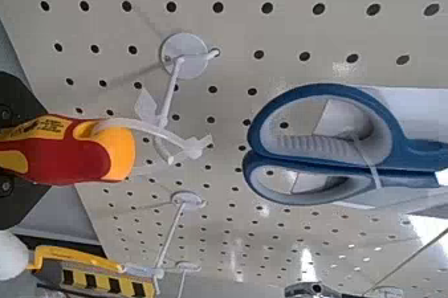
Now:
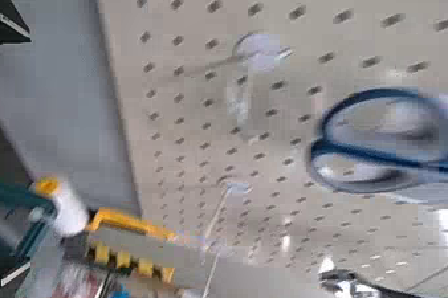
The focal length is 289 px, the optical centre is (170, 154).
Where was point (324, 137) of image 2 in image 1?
[252, 148]
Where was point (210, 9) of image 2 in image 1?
[124, 9]
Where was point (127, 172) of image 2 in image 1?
[77, 196]
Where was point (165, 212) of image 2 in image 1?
[121, 235]
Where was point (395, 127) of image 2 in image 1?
[332, 128]
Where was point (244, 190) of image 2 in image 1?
[198, 204]
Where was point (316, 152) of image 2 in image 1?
[251, 165]
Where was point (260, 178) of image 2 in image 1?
[213, 189]
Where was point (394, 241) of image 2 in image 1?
[357, 239]
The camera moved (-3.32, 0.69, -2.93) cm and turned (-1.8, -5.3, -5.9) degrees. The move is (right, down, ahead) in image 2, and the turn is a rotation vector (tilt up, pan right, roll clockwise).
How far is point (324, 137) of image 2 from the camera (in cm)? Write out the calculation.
Same point in image 1: (252, 148)
Lens distortion: small
Without the rotation = (252, 148) rotated by (1.8, 5.3, 5.9) degrees = (282, 149)
Shift in x = 282 − 324 = -42 px
Pixels from centre = 282 − 170 = 112 px
Depth = (focal length × move right − pixels from centre × move ahead) ÷ shift = (289 × (-3.32) − 112 × (-2.93)) ÷ (-42) = (-959.48 − (-328.16)) ÷ (-42) = -631.32 ÷ (-42) = 15.0 cm
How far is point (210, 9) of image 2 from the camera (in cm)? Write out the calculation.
Same point in image 1: (124, 9)
Lens distortion: small
Without the rotation = (124, 9) rotated by (1.8, 5.3, 5.9) degrees = (166, -4)
Shift in x = 166 − 210 = -44 px
Pixels from centre = 166 − 170 = -4 px
Depth = (focal length × move right − pixels from centre × move ahead) ÷ shift = (289 × (-3.32) − (-4) × (-2.93)) ÷ (-44) = (-959.48 − 11.72) ÷ (-44) = -971.2 ÷ (-44) = 22.1 cm
